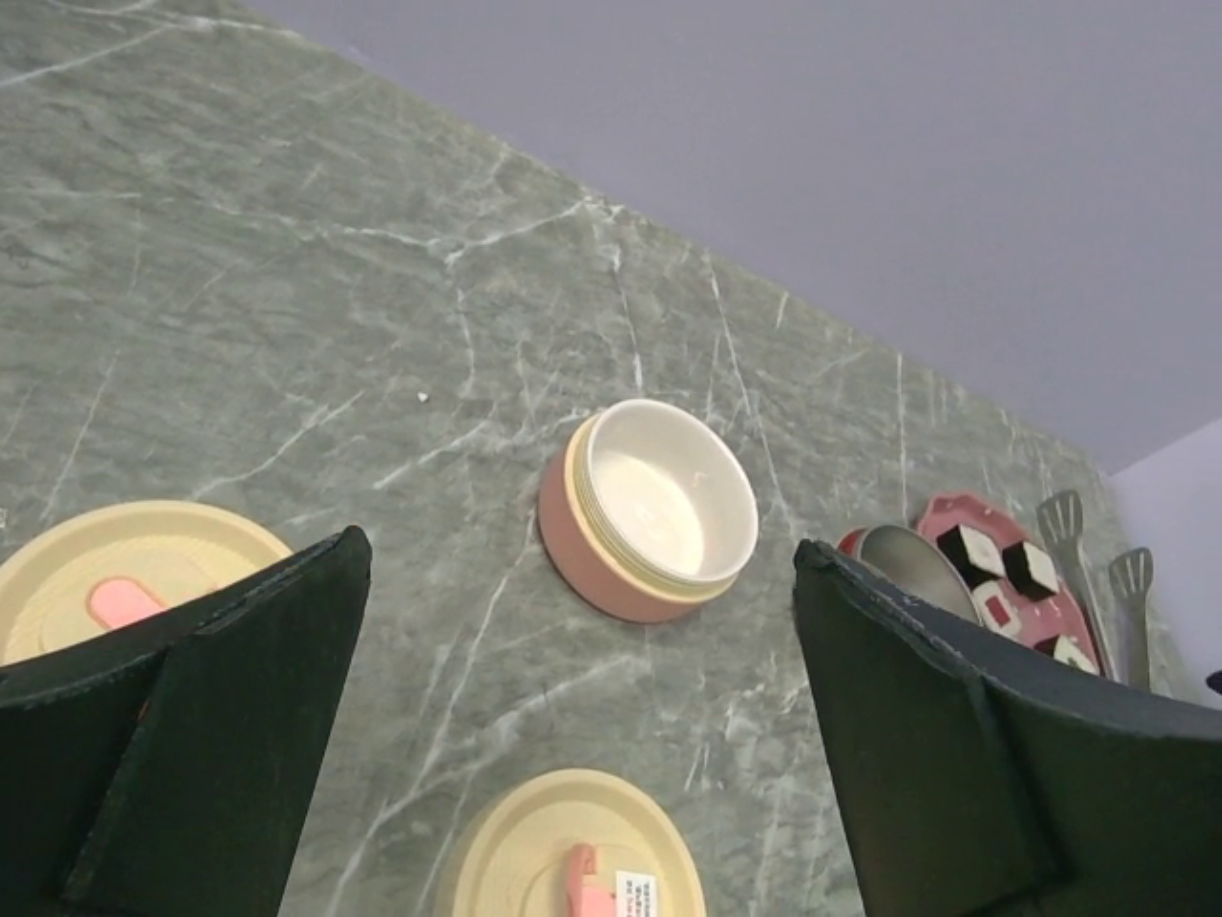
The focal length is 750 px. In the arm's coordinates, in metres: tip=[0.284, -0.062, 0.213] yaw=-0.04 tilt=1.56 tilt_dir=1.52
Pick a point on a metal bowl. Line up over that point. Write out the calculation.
Metal bowl: pixel (898, 553)
Going straight down, the gripper lands at: (318, 788)
Offset right in the picture ≈ 0.323 m
Offset up in the picture ≈ 0.186 m
Picture right, in the arm's axes = (cos(yaw), sin(yaw)) = (cos(-0.04), sin(-0.04)) = (0.999, -0.040)
Picture up, in the arm's axes = (-sin(yaw), cos(yaw)) = (0.040, 0.999)
Move = offset right · picture right + offset up · picture up = 0.323 · (0.999, -0.040) + 0.186 · (0.040, 0.999) = (0.330, 0.173) m
Target = tip + move = (0.284, -0.062) + (0.330, 0.173) = (0.614, 0.111) m
Distance to move = √(0.330² + 0.173²) = 0.373 m
Already lined up (within 0.02 m)? 0.373 ≥ 0.02, so no
